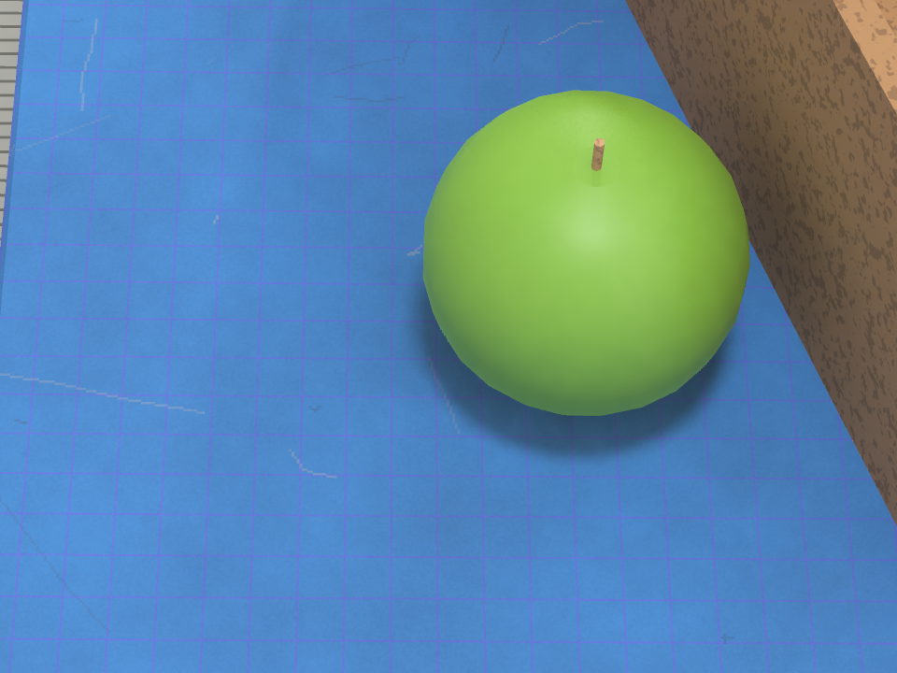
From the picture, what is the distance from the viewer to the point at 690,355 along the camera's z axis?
69.3cm

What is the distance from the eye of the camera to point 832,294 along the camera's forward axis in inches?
28.16

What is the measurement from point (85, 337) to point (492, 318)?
122mm

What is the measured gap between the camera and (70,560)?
70.8 cm

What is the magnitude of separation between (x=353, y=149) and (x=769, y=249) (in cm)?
11.9

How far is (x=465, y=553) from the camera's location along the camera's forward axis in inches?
28.02

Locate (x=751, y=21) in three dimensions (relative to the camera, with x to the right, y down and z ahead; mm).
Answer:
(78, -80, 713)

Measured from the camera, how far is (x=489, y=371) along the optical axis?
0.700 m

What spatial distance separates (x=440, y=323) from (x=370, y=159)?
0.084 m

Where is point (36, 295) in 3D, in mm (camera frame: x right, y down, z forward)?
(-111, -11, 749)

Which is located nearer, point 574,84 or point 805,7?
point 805,7

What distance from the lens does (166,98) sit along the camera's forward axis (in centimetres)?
78.5

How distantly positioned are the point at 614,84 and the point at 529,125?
0.338 ft

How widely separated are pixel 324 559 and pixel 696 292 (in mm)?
117

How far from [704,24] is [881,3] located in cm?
8.2

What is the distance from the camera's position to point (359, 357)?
0.742m

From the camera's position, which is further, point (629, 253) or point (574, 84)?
point (574, 84)

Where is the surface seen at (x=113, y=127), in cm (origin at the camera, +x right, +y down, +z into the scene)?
(-9.4, -5.8, 77.9)

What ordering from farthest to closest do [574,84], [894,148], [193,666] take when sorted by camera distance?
[574,84] > [193,666] > [894,148]

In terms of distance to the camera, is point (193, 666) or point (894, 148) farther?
point (193, 666)

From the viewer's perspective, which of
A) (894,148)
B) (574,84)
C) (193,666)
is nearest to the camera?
(894,148)

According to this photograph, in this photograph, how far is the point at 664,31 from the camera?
2.565 ft

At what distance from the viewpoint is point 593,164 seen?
26.75 inches
